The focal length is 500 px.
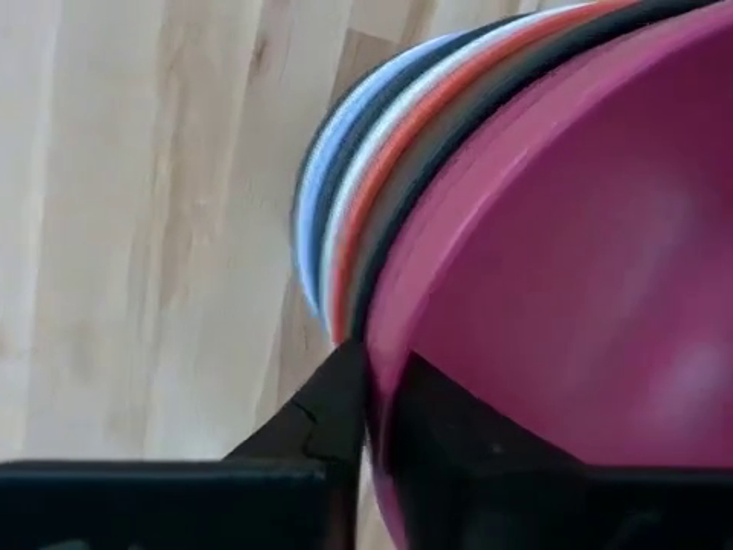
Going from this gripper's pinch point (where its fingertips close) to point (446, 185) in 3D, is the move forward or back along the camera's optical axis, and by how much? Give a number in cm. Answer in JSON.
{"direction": "back", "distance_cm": 2.0}

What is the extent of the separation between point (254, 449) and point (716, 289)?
13.9cm

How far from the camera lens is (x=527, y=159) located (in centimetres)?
7.7

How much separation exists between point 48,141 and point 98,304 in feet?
0.30

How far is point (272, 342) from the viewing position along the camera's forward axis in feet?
0.99

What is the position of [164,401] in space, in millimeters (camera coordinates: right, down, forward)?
(-125, 78, 297)

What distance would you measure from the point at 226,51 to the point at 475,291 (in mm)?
197

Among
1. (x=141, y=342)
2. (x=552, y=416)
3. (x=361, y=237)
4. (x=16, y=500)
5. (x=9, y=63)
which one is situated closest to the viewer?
(x=16, y=500)

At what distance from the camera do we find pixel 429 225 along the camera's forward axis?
0.291 ft

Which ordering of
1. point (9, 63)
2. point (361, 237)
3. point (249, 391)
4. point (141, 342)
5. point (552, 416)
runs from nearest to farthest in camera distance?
point (361, 237), point (552, 416), point (9, 63), point (141, 342), point (249, 391)

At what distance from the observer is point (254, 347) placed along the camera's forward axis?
0.30 metres

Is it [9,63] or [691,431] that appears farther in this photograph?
[9,63]

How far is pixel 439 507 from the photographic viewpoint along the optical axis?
0.06m

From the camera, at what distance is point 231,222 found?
27.3cm

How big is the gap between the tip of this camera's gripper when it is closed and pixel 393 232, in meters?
0.03

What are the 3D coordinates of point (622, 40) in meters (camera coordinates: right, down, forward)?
(0.044, -0.040, 0.088)

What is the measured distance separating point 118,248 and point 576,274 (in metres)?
0.23

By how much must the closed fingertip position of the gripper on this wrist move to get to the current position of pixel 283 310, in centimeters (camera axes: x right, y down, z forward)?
(-5.3, 0.2, 18.6)

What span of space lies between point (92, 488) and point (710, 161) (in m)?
0.14

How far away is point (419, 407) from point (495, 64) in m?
0.08

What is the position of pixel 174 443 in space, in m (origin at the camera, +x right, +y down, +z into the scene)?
(-0.123, 0.108, 0.307)

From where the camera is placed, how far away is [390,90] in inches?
5.70

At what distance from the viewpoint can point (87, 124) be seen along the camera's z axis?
0.794 ft

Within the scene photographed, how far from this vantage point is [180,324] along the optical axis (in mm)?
285

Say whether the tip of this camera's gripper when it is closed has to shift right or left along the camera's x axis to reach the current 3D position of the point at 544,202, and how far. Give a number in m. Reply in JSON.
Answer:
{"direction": "right", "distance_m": 0.039}

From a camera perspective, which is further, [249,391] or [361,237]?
[249,391]
